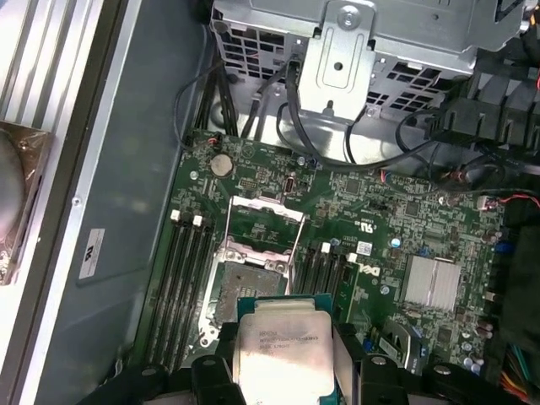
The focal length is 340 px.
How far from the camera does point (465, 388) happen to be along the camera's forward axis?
95 millimetres

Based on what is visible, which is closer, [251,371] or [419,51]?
[251,371]

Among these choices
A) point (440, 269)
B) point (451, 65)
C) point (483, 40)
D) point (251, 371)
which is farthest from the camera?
point (440, 269)

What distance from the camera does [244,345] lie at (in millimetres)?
151

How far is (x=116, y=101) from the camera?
0.556ft

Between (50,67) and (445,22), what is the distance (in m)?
0.372

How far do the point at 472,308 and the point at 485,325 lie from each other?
16 mm

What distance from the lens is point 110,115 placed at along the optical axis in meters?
0.166

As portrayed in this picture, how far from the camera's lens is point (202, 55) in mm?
312

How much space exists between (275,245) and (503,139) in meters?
0.195

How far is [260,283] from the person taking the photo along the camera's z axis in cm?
30.2

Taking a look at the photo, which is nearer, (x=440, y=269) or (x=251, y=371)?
(x=251, y=371)

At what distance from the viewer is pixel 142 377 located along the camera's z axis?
0.101 m

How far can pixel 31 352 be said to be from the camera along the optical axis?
0.157 metres

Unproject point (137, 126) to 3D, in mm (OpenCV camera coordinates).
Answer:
(-82, -50, 208)

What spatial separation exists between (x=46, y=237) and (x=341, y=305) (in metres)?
0.231

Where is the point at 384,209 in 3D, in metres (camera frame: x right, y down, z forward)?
(0.107, 0.003, 0.306)

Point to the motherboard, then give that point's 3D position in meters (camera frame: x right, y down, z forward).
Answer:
[380,219], at (0.103, 0.012, 0.308)
